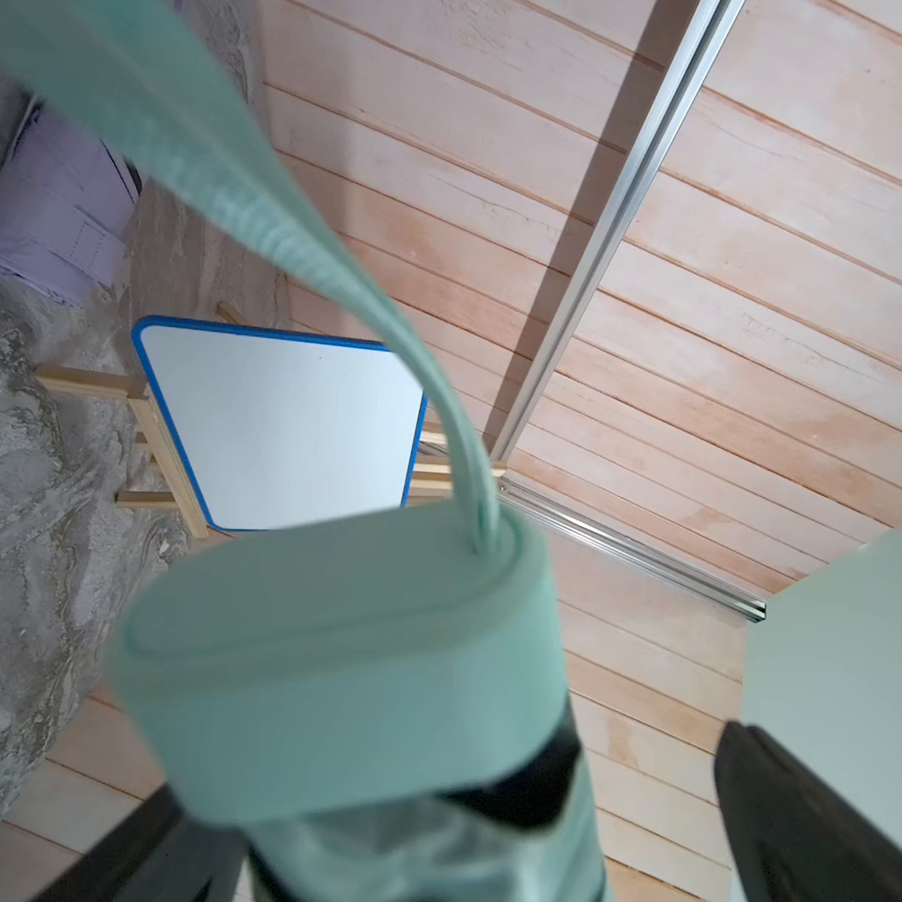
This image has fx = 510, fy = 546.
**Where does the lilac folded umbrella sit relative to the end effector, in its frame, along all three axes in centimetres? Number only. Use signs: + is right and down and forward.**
-26.2, -7.7, 27.4

